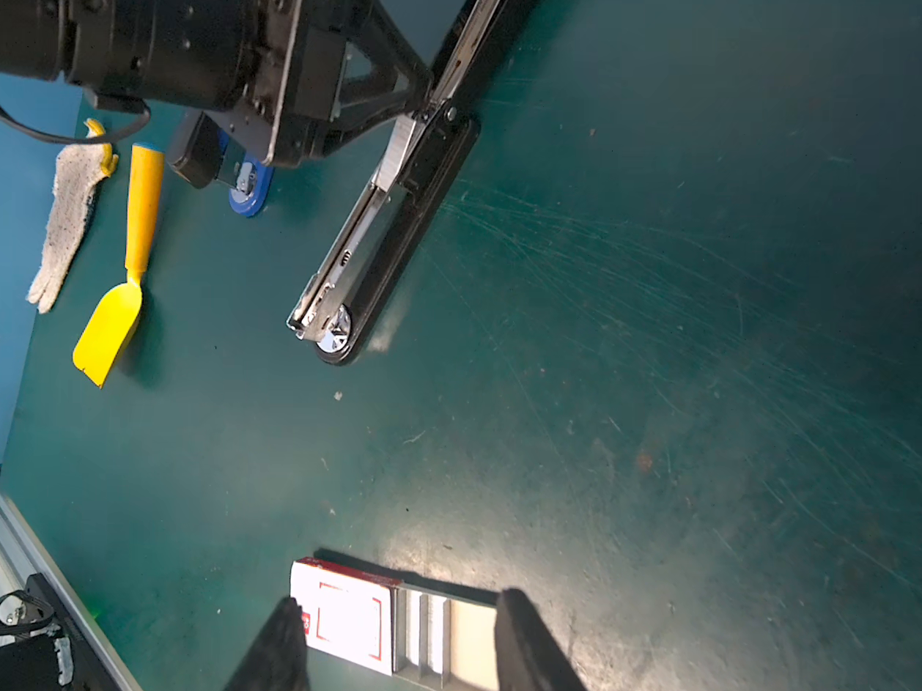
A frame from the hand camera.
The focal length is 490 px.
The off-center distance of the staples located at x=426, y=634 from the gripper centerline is 1.9 cm to the right.
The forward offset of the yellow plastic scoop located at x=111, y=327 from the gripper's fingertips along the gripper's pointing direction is 33.5 cm.
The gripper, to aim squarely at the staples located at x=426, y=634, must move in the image down.
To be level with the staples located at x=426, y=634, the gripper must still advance 9.2 cm.
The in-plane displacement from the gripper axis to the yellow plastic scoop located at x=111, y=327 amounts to 24.5 cm to the left and 10.2 cm down.
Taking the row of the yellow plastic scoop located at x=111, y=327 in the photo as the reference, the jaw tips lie below it.
